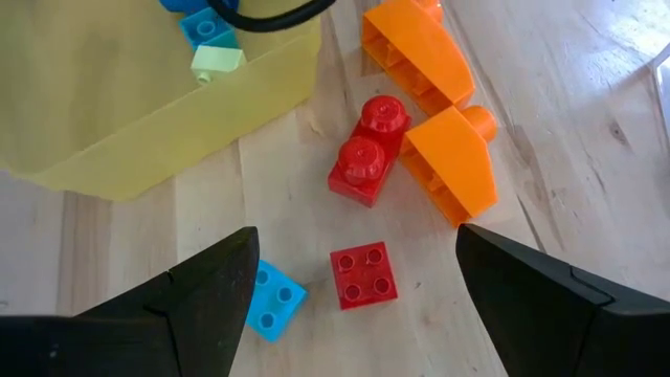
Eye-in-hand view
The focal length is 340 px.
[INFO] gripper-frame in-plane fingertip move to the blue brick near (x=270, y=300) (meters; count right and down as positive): (-0.04, 0.06)
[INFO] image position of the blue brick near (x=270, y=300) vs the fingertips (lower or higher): lower
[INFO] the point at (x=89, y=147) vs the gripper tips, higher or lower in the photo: higher
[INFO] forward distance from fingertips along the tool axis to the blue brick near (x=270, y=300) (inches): 2
